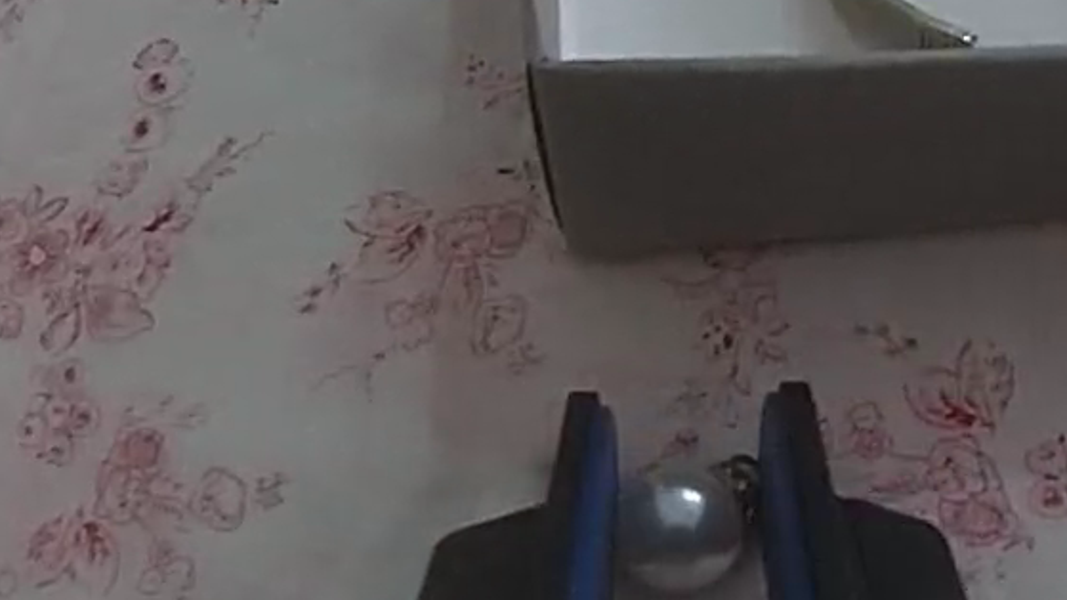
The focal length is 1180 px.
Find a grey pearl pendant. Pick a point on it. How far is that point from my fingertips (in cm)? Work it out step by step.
Where the fingertips would meet: pixel (686, 455), depth ≈ 13.1 cm
Grey pearl pendant: pixel (676, 535), depth ≈ 11.7 cm
Ahead = object depth - fingertip depth = 11.7 - 13.1 = -1.4 cm
Right of the fingertips ≈ -0.1 cm
Down from the fingertips ≈ 0.5 cm
Distance = √(ahead² + right² + down²) = √((-1.4)² + (-0.1)² + 0.5²) = 1.5 cm
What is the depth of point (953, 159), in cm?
13.2
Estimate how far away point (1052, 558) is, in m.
0.119
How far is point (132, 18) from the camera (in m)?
0.178
